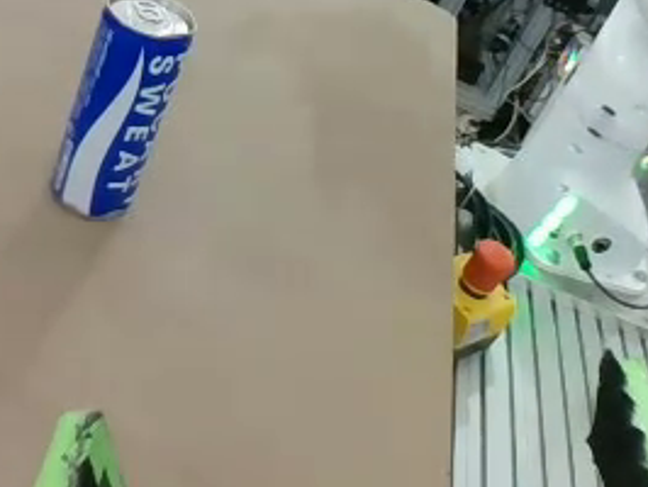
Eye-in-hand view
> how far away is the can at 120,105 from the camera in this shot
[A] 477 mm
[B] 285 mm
A
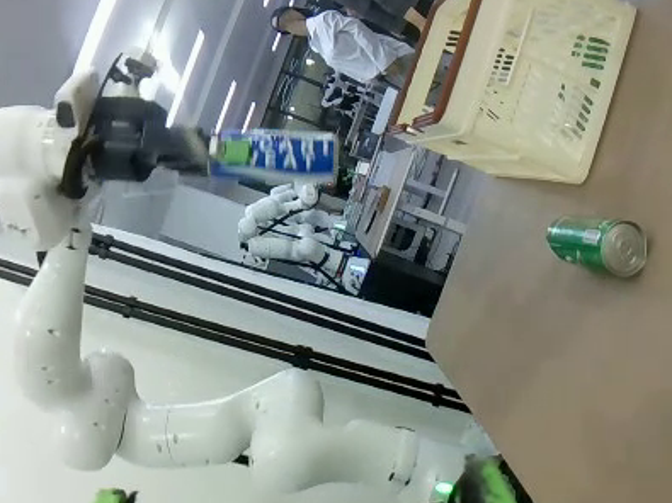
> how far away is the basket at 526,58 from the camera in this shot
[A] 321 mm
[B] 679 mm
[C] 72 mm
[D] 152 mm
B
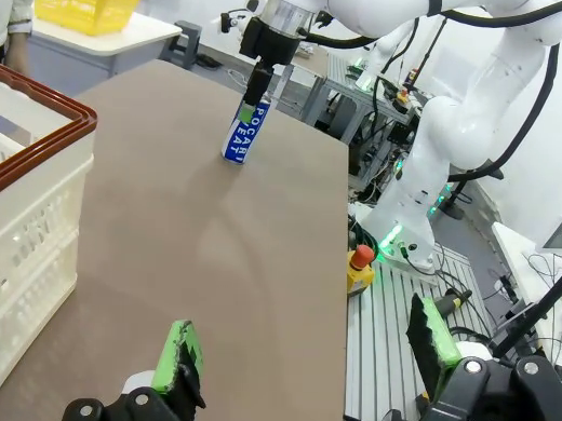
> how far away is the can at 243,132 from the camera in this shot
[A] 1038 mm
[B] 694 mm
B
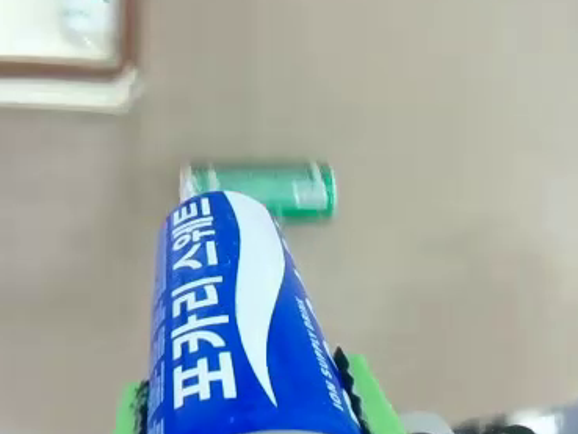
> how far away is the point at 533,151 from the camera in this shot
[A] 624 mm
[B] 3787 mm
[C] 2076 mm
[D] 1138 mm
A
